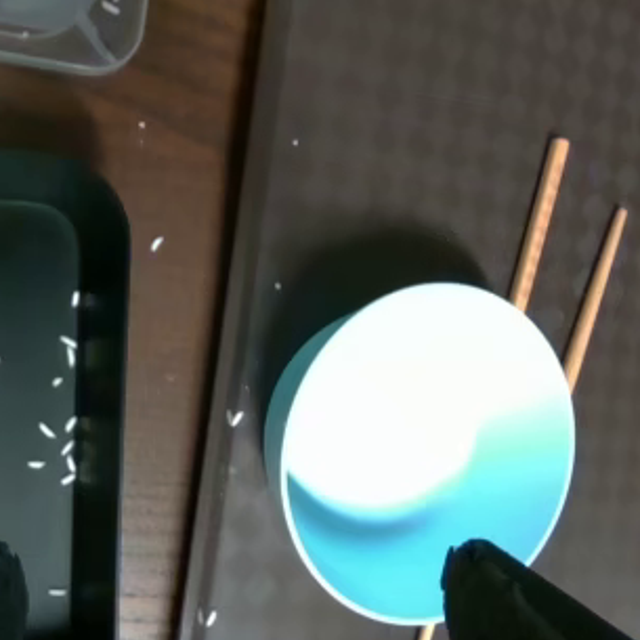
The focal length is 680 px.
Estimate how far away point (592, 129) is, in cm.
31.1
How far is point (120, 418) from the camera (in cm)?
21.9
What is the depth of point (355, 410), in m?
0.272
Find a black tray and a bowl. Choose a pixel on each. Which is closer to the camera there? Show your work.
Black tray: pixel (17, 242), depth ≈ 23.0 cm
Bowl: pixel (418, 433), depth ≈ 28.2 cm
Compare the depths: 23.0 < 28.2
Answer: black tray
